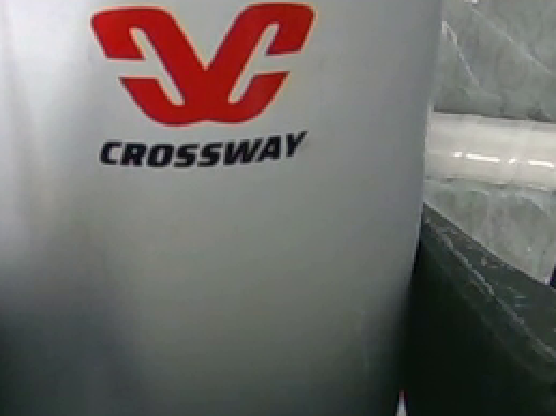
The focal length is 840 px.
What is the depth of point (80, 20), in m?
0.08
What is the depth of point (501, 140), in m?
0.33
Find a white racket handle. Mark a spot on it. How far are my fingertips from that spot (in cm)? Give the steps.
Where the fingertips would meet: at (204, 210), depth ≈ 14.9 cm
White racket handle: at (505, 153), depth ≈ 32.5 cm
Forward = object depth − fingertip depth = 32.5 − 14.9 = 17.6 cm
Right of the fingertips ≈ 11.0 cm
Down from the fingertips ≈ -0.1 cm
Distance = √(forward² + right² + down²) = √(17.6² + 11.0² + (-0.1)²) = 20.8 cm
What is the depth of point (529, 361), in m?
0.08
